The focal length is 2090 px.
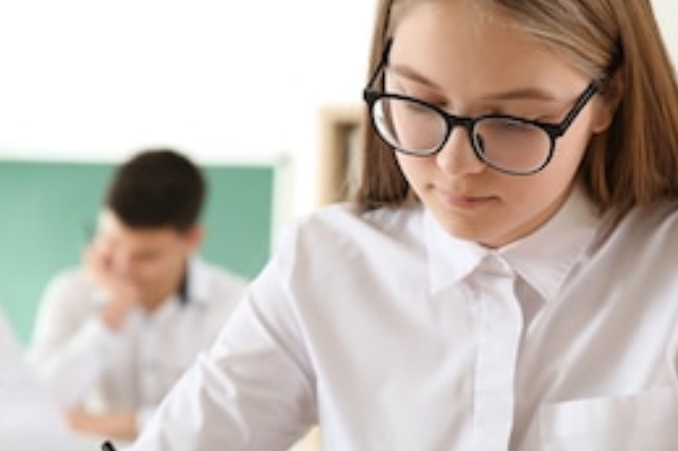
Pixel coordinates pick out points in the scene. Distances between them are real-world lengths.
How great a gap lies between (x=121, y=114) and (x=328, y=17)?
83cm

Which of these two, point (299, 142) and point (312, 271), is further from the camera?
point (299, 142)

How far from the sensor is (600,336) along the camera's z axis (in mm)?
1834

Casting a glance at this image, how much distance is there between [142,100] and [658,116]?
5540mm

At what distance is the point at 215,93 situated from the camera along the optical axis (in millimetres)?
7164

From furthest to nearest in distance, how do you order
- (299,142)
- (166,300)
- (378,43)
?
(299,142) → (166,300) → (378,43)

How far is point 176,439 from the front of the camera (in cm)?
187

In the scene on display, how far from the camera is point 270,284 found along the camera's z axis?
1927 millimetres

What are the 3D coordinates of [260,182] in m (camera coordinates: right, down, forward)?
(-0.26, -0.14, 7.04)

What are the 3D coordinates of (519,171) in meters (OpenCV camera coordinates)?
(0.15, -0.04, 1.69)

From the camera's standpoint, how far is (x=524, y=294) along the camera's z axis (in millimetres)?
1861

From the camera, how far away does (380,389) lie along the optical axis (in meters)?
1.88

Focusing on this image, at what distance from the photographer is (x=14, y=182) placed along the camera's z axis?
24.2ft

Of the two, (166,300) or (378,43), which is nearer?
(378,43)

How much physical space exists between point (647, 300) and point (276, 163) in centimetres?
521

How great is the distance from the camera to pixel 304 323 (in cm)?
190

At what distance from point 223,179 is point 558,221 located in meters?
5.25

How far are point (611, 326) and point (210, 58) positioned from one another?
5423 mm

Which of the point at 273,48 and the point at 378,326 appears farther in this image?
the point at 273,48

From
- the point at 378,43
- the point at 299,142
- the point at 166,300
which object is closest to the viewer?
the point at 378,43

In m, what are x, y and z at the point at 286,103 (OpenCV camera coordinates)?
(-0.17, -0.41, 7.05)

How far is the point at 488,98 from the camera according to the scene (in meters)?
1.68

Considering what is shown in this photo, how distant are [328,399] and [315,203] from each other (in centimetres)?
504
